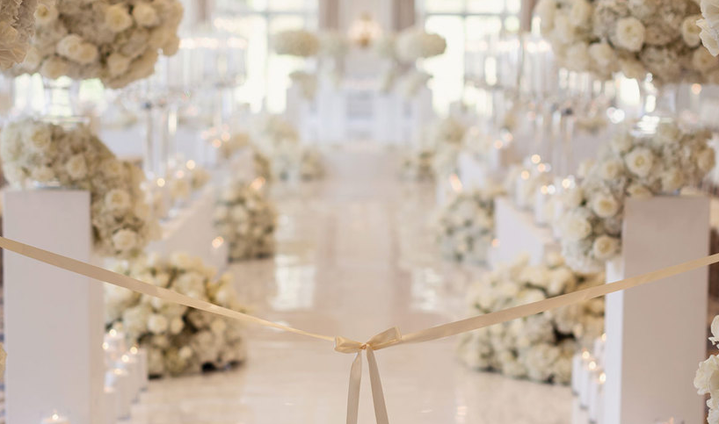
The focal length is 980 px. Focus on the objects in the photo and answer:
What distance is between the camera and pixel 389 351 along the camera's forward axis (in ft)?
16.8

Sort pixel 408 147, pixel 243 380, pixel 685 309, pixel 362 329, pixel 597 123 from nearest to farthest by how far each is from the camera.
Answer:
1. pixel 685 309
2. pixel 243 380
3. pixel 362 329
4. pixel 597 123
5. pixel 408 147

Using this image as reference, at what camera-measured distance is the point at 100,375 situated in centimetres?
370

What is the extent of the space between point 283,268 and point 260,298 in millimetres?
1039

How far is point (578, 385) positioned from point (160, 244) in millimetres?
2413

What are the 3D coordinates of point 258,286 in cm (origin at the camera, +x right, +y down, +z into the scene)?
(-69, 52, 677)

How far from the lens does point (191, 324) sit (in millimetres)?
4848

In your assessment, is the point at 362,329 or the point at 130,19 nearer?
the point at 130,19

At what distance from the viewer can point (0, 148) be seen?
369 centimetres

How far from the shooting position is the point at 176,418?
410 cm

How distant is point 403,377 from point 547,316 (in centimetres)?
74

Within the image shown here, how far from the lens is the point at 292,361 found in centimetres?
493

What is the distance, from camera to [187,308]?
4.80 meters

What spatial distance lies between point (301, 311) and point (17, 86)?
9.25 meters

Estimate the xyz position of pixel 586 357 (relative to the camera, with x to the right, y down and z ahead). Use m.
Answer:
(1.00, 0.64, 4.32)

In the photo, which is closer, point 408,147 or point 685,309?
point 685,309

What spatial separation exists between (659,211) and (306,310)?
295 centimetres

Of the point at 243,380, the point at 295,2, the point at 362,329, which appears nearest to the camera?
the point at 243,380

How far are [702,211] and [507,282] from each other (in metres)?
1.59

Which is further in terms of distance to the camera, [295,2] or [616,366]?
[295,2]

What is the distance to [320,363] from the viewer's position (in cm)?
488

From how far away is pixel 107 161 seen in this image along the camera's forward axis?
367 cm

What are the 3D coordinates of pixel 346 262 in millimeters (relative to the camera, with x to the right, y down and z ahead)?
(-100, 399, 7704)
